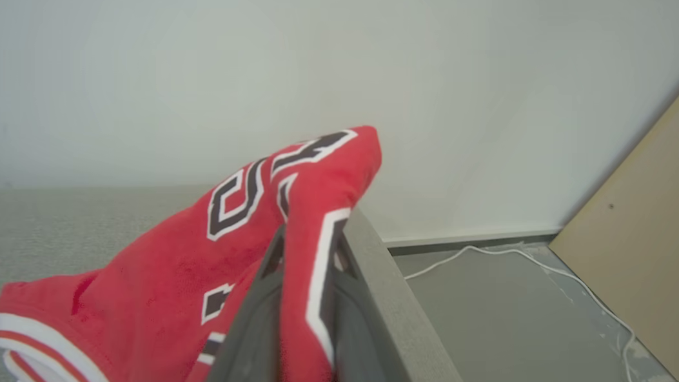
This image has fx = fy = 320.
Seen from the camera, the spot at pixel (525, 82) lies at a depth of 63 cm.
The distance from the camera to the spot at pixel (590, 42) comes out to 62 cm.
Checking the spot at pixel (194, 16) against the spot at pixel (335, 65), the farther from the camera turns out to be the spot at pixel (335, 65).
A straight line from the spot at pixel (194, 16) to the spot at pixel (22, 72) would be 22 cm long.
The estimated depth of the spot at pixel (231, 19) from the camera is 41 cm.
